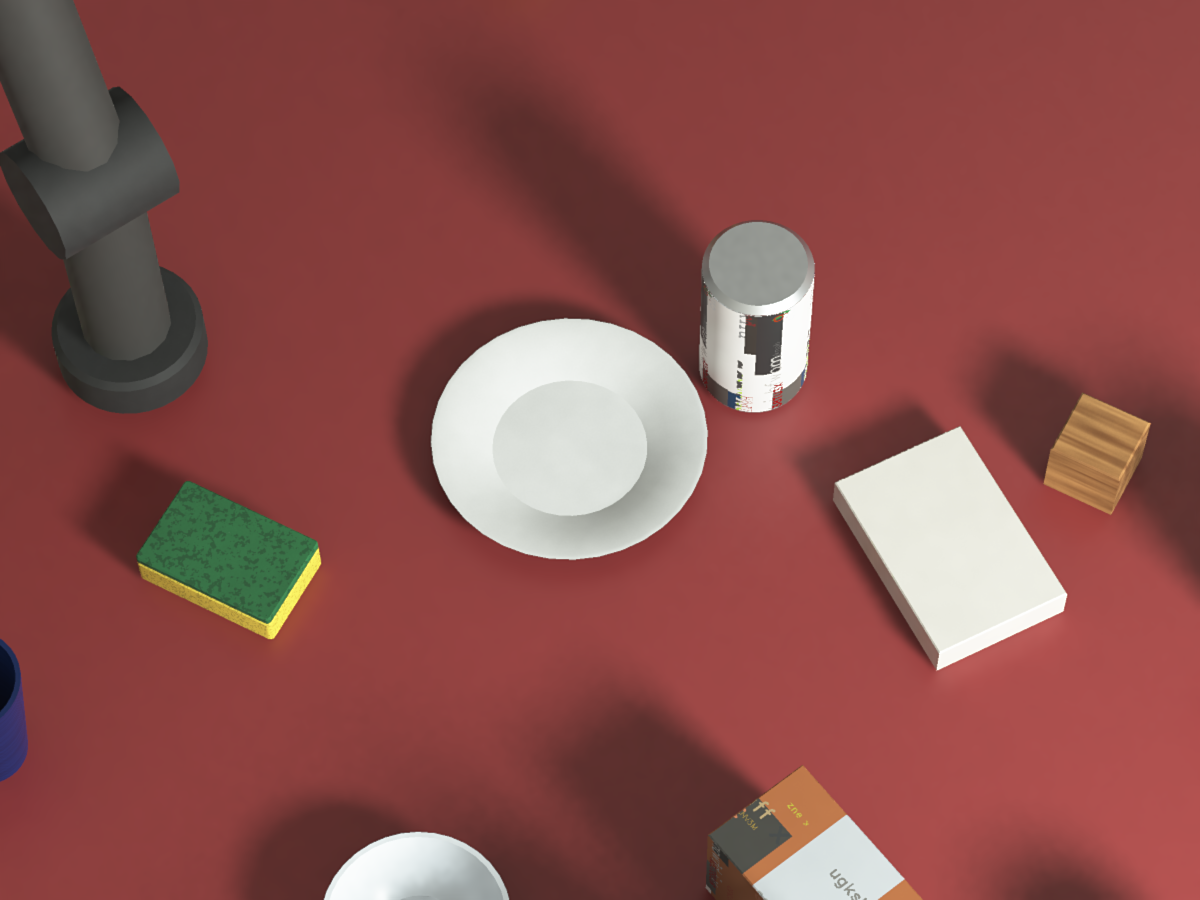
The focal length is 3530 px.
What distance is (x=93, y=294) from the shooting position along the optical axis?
2076mm

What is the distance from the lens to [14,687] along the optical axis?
1.973m

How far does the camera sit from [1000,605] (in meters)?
2.066

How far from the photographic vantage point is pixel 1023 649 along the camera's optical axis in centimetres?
207.8

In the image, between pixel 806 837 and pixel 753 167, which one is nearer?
pixel 806 837

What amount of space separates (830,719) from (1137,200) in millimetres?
413

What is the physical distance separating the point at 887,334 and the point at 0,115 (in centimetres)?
58.8

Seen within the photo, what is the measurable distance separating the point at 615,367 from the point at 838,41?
0.290m

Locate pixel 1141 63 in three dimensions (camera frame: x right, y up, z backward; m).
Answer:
(0.350, 0.250, -2.281)

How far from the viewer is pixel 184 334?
2149mm

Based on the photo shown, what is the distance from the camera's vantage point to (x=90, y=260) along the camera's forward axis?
80.39 inches

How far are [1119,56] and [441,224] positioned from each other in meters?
0.454

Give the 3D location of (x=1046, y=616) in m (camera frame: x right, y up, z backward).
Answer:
(0.263, -0.098, -2.083)

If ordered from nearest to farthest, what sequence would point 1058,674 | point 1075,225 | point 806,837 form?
point 806,837, point 1058,674, point 1075,225

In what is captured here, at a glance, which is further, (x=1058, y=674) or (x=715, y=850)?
(x=1058, y=674)

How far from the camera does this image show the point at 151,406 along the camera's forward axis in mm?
2155

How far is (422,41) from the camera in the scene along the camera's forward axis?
2.296 meters
